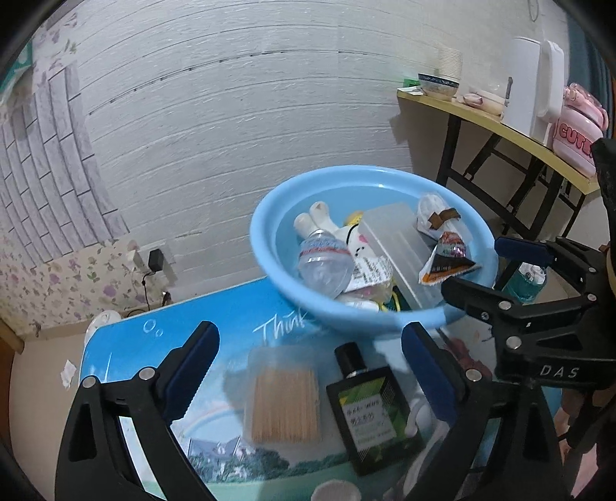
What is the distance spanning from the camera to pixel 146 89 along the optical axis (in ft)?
1.146

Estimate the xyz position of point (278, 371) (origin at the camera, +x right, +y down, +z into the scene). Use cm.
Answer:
(-2.8, 10.3, 19.6)

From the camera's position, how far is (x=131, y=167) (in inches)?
18.20

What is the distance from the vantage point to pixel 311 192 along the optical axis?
0.295m

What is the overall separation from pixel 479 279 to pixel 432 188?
6.34 inches

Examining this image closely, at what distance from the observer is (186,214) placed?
62.0 centimetres

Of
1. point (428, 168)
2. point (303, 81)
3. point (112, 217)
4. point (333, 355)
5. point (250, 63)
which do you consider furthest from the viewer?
point (428, 168)

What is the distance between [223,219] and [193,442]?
0.617m

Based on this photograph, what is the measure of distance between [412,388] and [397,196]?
24.3 cm

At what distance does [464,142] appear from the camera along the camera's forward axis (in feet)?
1.911

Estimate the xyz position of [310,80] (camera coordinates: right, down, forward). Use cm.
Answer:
(0.3, -44.5, 47.3)

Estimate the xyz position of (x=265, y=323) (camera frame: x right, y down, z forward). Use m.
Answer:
(-0.047, 0.070, 0.245)

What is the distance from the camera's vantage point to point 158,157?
0.481 m

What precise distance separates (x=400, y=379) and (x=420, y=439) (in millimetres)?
68

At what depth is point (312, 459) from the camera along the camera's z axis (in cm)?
14.1

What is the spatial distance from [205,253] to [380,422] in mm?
721

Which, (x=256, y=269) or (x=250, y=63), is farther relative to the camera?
(x=256, y=269)

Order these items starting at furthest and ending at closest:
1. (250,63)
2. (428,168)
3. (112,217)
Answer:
(428,168)
(112,217)
(250,63)

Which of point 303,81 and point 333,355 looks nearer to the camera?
point 333,355

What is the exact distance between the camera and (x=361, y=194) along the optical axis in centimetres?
31.6

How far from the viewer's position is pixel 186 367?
0.243 ft

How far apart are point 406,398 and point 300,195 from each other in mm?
252

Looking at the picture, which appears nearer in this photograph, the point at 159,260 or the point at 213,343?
the point at 213,343
